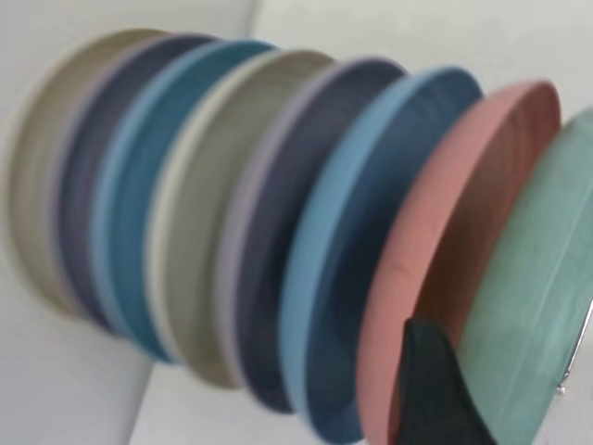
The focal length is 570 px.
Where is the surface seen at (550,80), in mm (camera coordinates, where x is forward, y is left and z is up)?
(387, -168, 101)

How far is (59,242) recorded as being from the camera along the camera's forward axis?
286 mm

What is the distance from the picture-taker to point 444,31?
0.43m

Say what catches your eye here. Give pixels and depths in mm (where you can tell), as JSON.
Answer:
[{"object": "pink plate", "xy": [435, 233], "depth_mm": 192}, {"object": "green plate", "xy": [537, 307]}]

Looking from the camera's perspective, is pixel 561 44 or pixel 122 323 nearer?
pixel 122 323

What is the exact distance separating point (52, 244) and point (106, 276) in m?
0.04

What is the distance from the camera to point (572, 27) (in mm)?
386

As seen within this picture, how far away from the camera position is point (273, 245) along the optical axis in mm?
245

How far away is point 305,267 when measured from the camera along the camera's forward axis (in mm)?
222

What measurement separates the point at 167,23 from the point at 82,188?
233 millimetres

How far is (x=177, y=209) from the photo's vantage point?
253mm

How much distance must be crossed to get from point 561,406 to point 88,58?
1.142 feet

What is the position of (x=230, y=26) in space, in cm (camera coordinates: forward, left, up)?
(50.9, 6.5, 18.1)

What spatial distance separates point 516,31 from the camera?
0.40 m

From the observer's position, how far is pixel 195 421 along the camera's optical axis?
1.487 feet

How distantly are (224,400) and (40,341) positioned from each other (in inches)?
5.58

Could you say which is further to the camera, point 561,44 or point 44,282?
point 561,44

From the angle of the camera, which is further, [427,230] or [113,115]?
[113,115]
